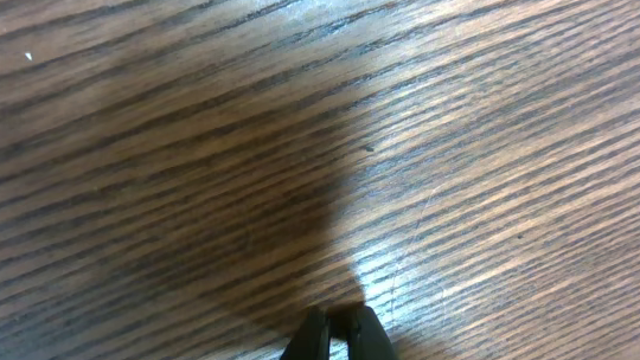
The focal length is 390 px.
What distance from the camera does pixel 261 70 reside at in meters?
0.076

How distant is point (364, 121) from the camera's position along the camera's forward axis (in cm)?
8.2

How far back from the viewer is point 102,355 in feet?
0.287

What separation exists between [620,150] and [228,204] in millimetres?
97

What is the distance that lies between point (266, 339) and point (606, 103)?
0.100 m

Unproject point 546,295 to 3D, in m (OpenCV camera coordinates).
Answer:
(0.063, 0.032, 0.104)

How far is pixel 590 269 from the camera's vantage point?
10.4 cm

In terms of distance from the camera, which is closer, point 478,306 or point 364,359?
point 364,359

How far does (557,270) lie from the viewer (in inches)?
4.00

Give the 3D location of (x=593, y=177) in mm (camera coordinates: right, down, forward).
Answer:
(70, -1, 95)

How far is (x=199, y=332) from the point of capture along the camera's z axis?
0.090 metres

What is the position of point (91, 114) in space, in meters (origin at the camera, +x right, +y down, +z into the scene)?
(-0.043, -0.012, 0.074)

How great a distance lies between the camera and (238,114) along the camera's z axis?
0.078 metres

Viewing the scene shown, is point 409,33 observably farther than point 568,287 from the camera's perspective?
No

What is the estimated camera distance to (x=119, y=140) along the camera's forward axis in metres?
0.076

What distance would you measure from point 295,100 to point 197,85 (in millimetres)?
19

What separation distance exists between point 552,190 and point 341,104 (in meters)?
0.058

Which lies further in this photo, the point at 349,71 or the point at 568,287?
the point at 568,287

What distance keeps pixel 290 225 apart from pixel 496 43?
0.060 meters

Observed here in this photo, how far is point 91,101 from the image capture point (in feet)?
0.240

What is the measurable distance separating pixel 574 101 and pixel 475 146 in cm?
2.6
